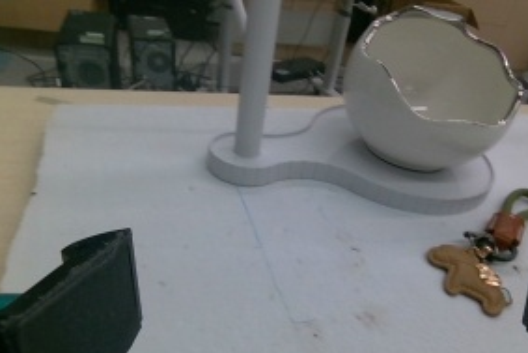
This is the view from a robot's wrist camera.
The width of the white bowl is 0.124 m.
